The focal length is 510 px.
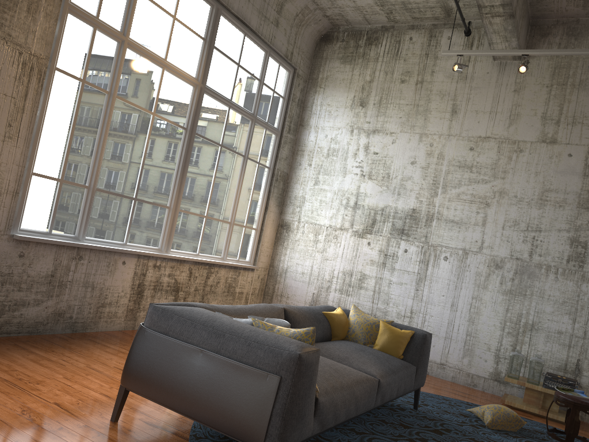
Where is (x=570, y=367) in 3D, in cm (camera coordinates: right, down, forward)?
(354, 166, 653)

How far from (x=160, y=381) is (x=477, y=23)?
7.01 metres

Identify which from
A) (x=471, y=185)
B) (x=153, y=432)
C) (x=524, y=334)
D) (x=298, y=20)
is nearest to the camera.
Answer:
(x=153, y=432)

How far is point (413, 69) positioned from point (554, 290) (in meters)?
3.90

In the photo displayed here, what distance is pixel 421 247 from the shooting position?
7614mm

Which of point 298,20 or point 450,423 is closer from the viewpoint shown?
point 450,423

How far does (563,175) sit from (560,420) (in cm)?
314

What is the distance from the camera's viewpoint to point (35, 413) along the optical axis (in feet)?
10.7

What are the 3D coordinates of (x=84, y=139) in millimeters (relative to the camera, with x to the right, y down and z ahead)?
(-2191, -1019, 5312)

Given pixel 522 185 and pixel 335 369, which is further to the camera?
pixel 522 185

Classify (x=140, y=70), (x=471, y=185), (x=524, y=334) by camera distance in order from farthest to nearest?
(x=471, y=185) → (x=524, y=334) → (x=140, y=70)

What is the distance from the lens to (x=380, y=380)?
4062mm

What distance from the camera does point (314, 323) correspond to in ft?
15.9

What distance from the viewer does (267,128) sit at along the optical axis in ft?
26.8

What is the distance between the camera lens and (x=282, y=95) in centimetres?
840

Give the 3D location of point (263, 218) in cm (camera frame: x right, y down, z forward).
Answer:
(-52, -32, 851)

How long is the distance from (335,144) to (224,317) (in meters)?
5.69

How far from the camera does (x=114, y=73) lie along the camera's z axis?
548 centimetres

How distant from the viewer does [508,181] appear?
23.5ft

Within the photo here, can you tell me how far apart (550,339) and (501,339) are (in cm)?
61

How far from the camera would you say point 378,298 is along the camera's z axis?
7832mm

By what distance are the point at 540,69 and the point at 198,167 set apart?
4.95 m

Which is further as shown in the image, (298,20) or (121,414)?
(298,20)
